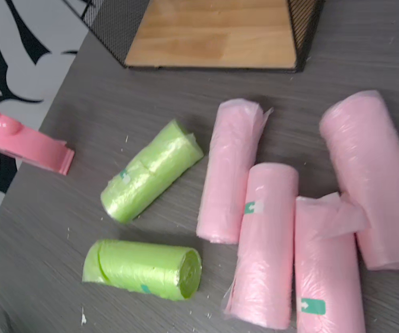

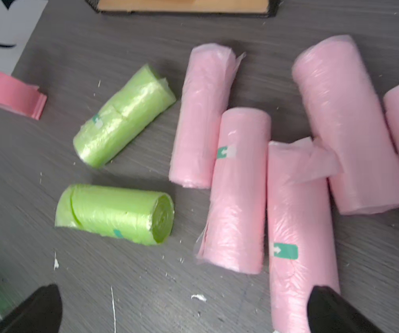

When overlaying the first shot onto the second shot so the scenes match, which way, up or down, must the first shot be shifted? up
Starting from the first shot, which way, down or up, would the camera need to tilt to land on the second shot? down
